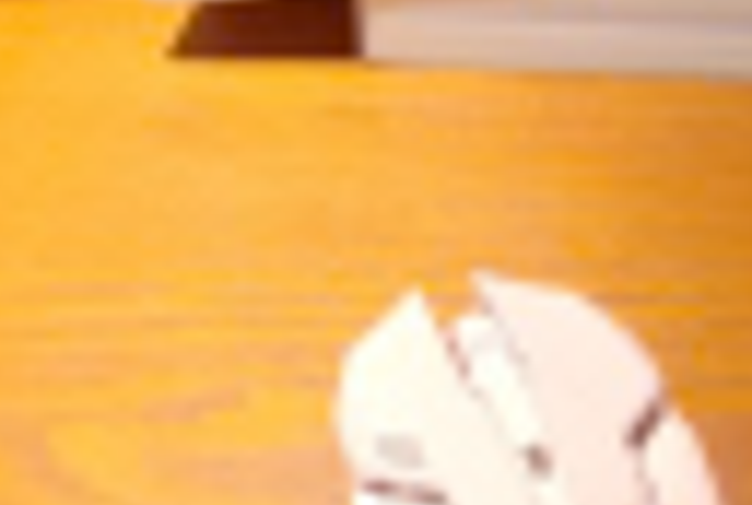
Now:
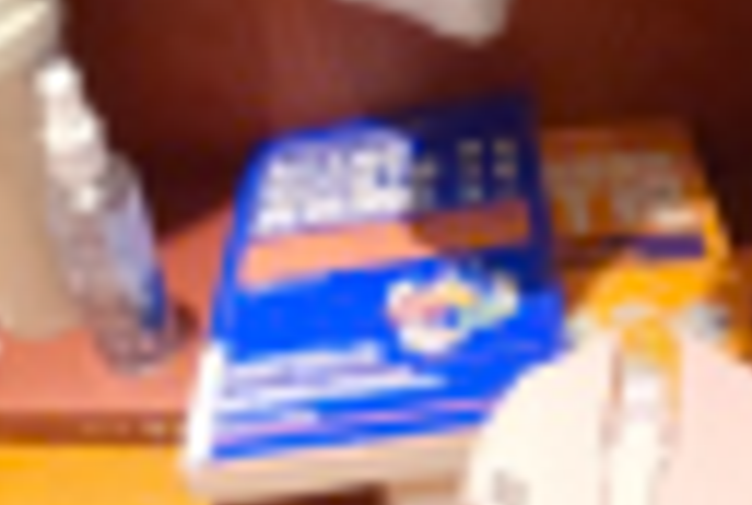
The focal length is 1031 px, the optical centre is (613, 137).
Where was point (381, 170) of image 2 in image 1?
out of view
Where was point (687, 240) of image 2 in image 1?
out of view
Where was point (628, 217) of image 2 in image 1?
out of view
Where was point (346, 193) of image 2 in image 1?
out of view
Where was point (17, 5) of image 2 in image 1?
out of view
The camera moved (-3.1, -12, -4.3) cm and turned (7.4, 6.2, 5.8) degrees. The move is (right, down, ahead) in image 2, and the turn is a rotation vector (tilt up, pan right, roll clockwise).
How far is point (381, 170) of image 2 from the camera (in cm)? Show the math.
Match in image 1: out of view, so can't triangulate
Depth: about 46.4 cm
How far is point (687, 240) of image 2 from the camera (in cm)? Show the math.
Match in image 1: out of view, so can't triangulate
Depth: about 44.8 cm
